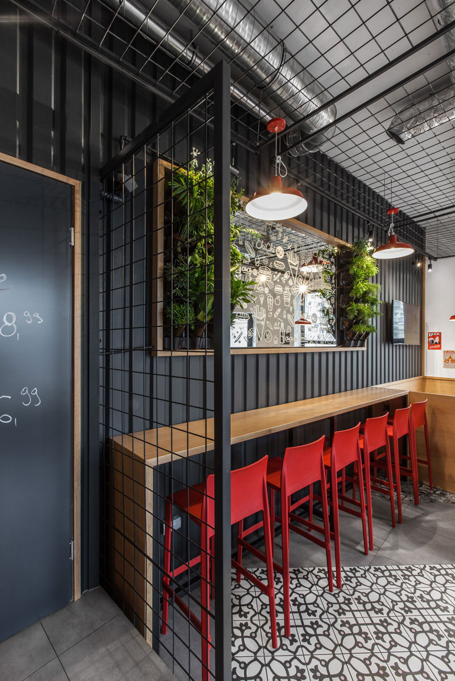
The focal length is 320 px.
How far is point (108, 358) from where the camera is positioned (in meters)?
1.84

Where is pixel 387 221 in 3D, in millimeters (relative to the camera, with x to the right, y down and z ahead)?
(2328, -1735, 4703)

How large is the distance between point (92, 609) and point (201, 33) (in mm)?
3123

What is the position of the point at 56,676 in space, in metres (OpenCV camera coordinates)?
(-0.66, 1.30, 1.24)

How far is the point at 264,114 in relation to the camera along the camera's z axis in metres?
2.48

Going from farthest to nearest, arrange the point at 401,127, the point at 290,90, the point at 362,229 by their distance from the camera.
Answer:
the point at 362,229 > the point at 401,127 > the point at 290,90

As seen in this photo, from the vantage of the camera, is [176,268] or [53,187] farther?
[176,268]

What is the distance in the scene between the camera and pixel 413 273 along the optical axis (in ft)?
18.7

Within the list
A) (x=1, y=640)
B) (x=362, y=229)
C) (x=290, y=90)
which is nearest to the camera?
(x=1, y=640)

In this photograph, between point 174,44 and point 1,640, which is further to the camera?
point 174,44

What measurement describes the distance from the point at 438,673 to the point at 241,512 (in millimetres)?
1185

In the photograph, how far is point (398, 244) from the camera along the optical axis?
3135mm

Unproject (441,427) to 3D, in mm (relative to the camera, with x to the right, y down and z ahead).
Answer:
(2368, 965, 3574)

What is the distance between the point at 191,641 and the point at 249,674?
1.11ft

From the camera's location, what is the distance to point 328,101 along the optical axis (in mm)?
2311

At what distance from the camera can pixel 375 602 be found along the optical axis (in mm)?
1949

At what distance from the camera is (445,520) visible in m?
2.89

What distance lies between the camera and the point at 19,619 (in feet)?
4.75

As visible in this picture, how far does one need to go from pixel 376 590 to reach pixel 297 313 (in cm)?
215

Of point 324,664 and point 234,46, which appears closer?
point 324,664

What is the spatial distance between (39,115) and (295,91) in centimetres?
170

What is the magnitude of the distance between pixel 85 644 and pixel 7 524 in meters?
0.61

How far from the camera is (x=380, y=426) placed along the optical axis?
107 inches
